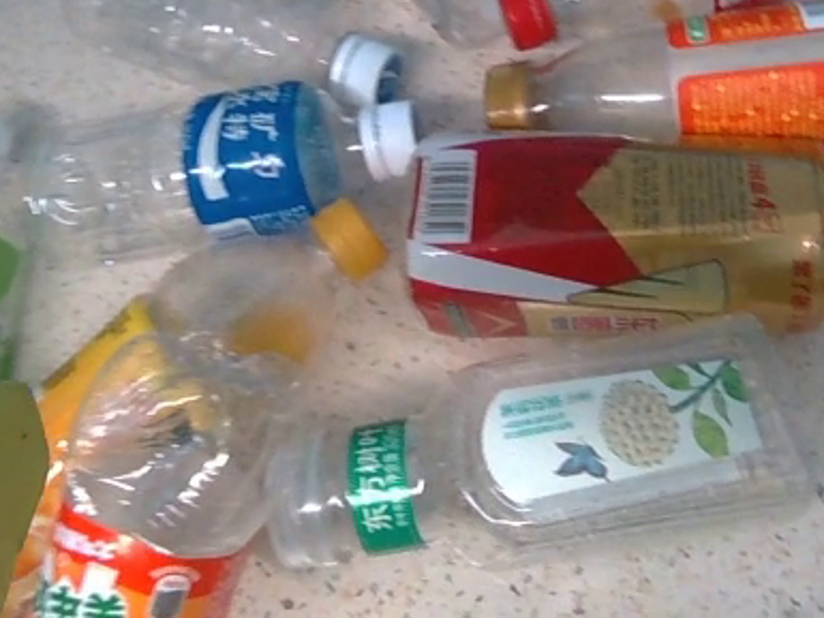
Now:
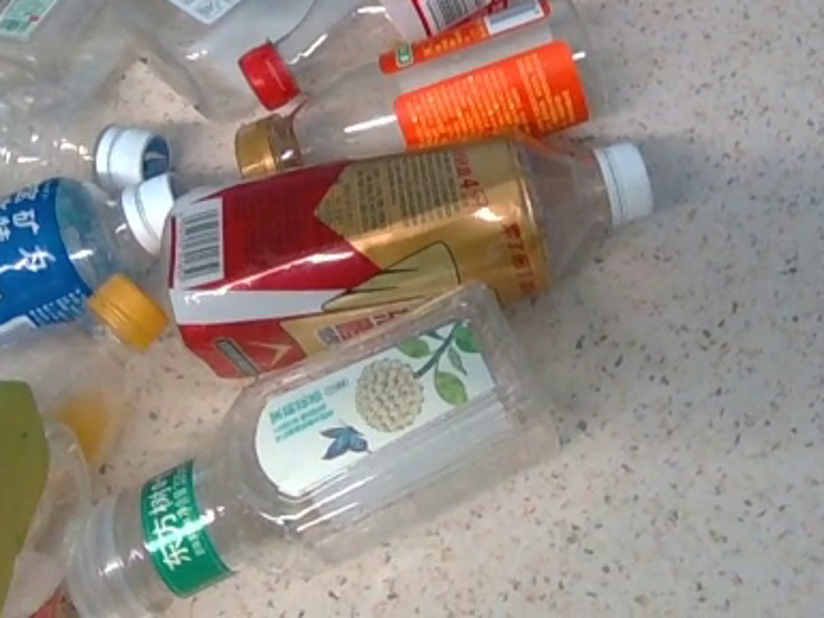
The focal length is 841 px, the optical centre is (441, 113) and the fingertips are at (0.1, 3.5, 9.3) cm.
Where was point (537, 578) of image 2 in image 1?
out of view
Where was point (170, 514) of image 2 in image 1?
[377, 476]
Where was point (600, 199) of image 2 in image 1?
out of view
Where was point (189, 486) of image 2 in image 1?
[400, 452]
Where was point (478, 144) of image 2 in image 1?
[775, 157]
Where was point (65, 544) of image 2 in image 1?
[269, 471]
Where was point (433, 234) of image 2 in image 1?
[710, 250]
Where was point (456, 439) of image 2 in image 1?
[706, 492]
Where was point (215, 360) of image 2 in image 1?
[433, 316]
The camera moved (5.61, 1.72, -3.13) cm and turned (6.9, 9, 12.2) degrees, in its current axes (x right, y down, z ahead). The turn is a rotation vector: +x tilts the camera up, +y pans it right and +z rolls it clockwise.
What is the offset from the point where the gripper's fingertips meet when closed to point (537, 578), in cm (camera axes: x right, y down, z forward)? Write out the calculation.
Match in image 1: out of view, so can't triangulate
Depth ≈ 27.6 cm
Right of the camera ≈ 3.2 cm
Down from the camera ≈ 15.5 cm
From the fingertips = (right, down, depth) - fingertips = (3.2, 15.5, 27.6) - (0.1, 3.5, 9.3) = (3.1, 12.0, 18.3) cm
Between the fingers? no
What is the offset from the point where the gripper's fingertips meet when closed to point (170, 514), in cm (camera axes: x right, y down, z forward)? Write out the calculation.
Match in image 1: (377, 476)
Lens distortion: small
With the camera's turn undone = (377, 476) rotated by (-6.9, -9, -12.2) degrees = (331, 631)
Disparity in x = 331 - 170 = 161 px
Pixels from centre = 331 - 441 = -110 px
Depth = (focal length · move right - pixels from centre · move ahead) / disparity = (841 · 5.61 - (-110) · (-3.13)) / 161 = (4718.01 - 344.3) / 161 = 4373.71 / 161 = 27.2 cm
Right of the camera ≈ -8.9 cm
Down from the camera ≈ 13.1 cm
From the fingertips = (right, down, depth) - fingertips = (-8.9, 13.1, 27.2) - (0.1, 3.5, 9.3) = (-9.0, 9.6, 17.9) cm
Between the fingers? no
